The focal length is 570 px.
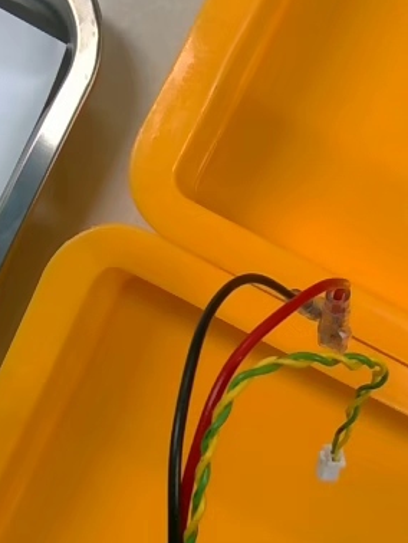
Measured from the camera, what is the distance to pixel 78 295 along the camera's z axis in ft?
0.628

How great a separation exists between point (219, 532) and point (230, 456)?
39 mm

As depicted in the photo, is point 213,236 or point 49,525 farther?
point 49,525

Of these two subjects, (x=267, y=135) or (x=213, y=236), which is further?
(x=267, y=135)

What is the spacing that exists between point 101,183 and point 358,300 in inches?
4.99

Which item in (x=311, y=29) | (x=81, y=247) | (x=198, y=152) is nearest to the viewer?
(x=81, y=247)

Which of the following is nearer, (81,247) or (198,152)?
(81,247)

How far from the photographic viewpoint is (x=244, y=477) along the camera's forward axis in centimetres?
26.1

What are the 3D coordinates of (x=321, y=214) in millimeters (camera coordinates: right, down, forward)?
(51, -24, 257)

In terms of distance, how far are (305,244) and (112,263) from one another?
0.330 feet

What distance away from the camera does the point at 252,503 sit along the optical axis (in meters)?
0.261

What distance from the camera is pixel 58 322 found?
7.54 inches

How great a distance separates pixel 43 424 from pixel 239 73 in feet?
0.563

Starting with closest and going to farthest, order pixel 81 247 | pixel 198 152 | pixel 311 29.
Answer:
pixel 81 247 < pixel 198 152 < pixel 311 29

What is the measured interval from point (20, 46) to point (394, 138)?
6.53 inches

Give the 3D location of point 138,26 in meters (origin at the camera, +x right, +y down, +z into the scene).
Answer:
(-0.029, -0.105, 0.257)

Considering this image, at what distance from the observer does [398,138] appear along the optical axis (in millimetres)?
256

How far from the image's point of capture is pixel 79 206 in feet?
0.849

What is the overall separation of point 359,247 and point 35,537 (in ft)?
0.675

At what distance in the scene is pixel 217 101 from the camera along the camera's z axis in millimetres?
196

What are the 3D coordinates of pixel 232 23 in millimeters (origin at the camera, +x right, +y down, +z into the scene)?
(9, -79, 192)

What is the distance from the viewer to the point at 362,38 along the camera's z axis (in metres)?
0.255

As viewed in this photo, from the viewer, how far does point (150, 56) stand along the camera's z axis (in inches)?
10.13
